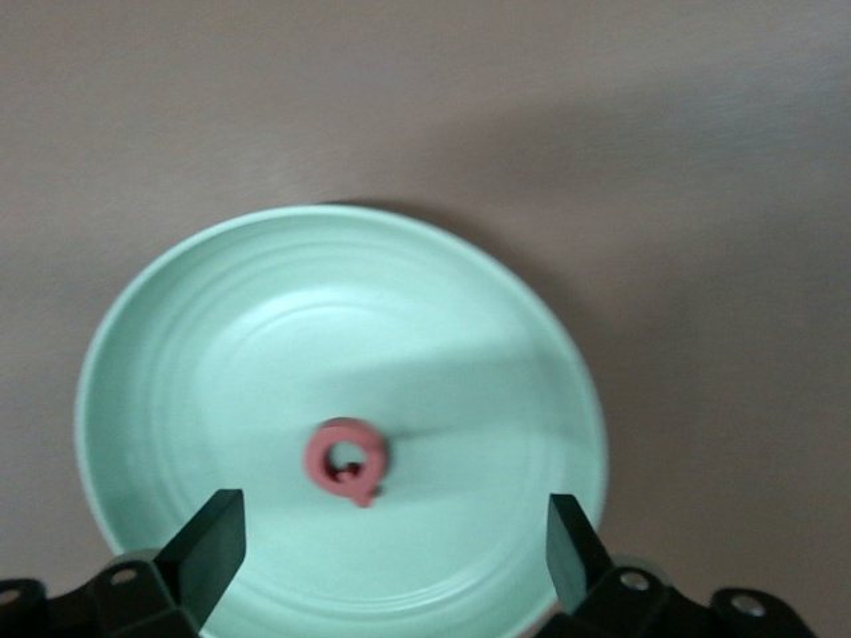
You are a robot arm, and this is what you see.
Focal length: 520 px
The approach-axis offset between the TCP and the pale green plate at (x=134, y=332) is 0.03m.
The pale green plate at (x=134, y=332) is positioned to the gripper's left.
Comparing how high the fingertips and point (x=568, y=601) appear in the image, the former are higher.
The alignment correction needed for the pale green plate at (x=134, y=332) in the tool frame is 0.10m to the left and 0.06m up.
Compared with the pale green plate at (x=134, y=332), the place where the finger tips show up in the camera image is lower.
